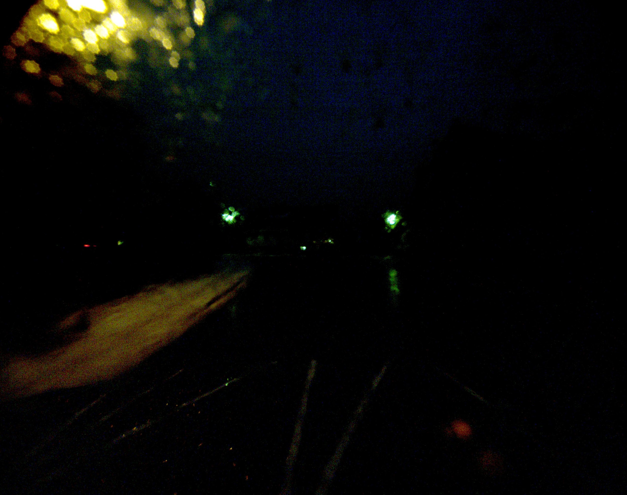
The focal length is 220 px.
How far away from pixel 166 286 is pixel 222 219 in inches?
1462

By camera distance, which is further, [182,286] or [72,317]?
[182,286]

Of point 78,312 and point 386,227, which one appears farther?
point 386,227

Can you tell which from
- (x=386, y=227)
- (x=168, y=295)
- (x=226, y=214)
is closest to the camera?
(x=168, y=295)

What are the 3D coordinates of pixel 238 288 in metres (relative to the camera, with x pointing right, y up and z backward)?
(-3.07, -1.56, -8.92)

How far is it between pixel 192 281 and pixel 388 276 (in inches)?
345

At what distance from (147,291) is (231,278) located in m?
4.07

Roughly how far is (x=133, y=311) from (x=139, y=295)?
5.97 feet

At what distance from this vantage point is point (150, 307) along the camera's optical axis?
225 inches

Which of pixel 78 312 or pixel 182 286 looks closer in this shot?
pixel 78 312

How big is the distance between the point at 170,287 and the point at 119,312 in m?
3.01

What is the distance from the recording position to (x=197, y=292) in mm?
7328

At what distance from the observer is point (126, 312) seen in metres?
5.25

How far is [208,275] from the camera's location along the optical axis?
11213 mm

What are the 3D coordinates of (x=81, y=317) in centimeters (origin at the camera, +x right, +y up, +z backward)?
(-539, -156, -509)

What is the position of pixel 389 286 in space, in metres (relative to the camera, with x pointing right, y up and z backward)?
(2.81, -1.38, -8.25)

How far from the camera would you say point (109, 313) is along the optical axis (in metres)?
5.19

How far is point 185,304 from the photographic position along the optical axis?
20.1ft

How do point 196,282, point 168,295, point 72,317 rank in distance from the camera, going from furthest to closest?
point 196,282 > point 168,295 > point 72,317

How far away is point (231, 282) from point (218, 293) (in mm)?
2056

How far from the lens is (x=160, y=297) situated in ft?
21.4

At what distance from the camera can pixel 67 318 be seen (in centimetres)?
480

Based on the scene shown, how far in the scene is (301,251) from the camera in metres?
39.1
